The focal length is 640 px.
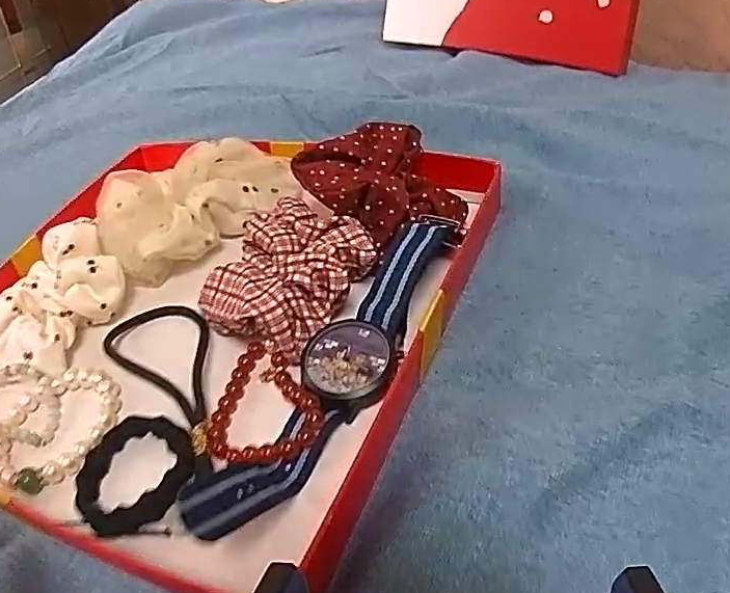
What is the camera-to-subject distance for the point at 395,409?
0.243 meters

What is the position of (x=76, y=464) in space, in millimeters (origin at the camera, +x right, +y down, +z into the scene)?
(-129, 67, 254)

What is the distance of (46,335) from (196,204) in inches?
4.20

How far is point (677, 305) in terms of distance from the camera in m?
0.278

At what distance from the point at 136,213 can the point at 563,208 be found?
0.795 ft

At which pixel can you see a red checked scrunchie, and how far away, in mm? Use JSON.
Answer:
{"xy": [284, 281], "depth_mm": 286}

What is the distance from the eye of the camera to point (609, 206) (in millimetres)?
346

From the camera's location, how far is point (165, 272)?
1.117 feet

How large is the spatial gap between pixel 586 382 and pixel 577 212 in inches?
4.98

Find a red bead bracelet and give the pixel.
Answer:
[252,411]

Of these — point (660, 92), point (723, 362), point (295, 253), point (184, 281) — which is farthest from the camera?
point (660, 92)

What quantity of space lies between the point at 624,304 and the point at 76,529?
10.36 inches

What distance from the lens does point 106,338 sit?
1.011ft

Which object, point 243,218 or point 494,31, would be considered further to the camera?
point 494,31

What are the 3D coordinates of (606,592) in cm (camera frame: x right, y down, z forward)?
(7.8, 9.6, 18.2)

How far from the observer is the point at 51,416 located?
27.8 centimetres

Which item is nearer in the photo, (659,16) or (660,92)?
(660,92)

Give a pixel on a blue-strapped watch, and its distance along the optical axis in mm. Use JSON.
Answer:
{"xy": [351, 359], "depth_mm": 263}

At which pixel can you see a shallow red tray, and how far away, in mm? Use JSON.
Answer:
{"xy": [334, 518], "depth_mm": 202}

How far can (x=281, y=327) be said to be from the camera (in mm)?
269

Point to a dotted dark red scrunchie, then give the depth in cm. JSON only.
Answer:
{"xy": [372, 167], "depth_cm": 33.5}

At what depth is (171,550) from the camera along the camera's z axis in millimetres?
218
